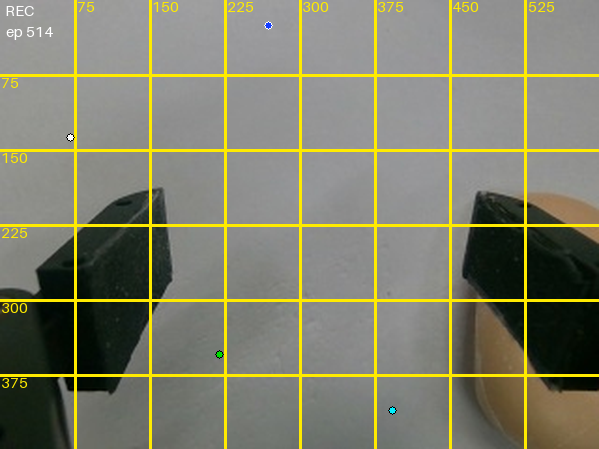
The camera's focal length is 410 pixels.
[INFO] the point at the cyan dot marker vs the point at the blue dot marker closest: the point at the cyan dot marker
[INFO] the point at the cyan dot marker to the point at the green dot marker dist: 61 mm
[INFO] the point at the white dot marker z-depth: 161 mm
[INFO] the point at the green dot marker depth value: 136 mm
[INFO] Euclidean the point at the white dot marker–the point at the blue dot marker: 106 mm
